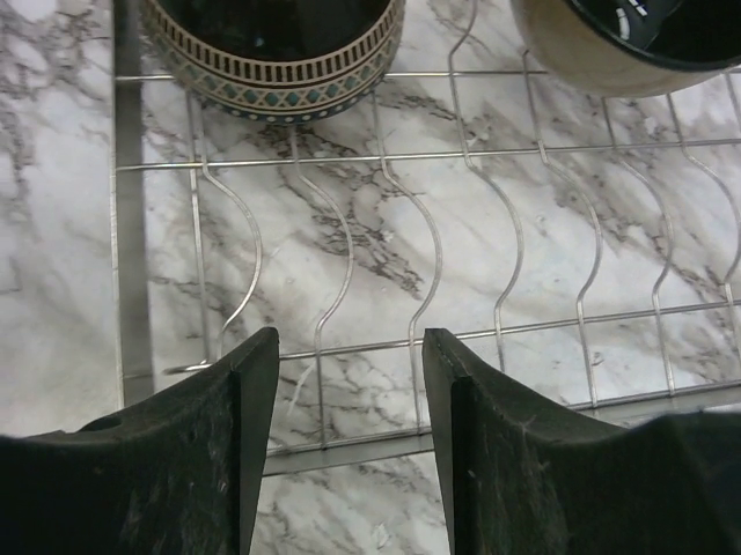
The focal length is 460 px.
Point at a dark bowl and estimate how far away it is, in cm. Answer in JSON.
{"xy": [269, 60], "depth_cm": 16.4}
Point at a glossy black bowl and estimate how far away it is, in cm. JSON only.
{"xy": [610, 46], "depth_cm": 15.9}
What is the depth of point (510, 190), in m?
0.258
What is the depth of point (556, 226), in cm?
25.7
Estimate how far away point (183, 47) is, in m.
0.166
